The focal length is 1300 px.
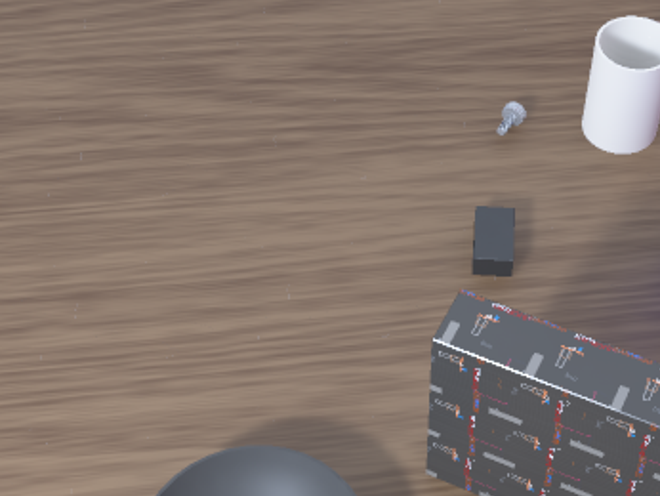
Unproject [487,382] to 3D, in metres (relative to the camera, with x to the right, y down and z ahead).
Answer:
(0.118, 0.101, 0.970)

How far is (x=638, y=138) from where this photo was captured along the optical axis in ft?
4.38

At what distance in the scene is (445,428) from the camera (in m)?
1.05

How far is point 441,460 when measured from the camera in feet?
3.58

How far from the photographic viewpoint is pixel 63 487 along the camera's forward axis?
1.13m

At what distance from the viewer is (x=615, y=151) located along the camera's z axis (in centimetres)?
135.1

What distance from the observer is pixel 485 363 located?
0.95 m

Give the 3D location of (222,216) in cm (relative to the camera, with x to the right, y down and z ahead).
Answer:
(-10.7, -3.1, 131.7)

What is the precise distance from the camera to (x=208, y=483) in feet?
3.58

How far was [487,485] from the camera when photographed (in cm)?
108.4

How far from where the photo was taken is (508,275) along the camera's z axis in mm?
1253
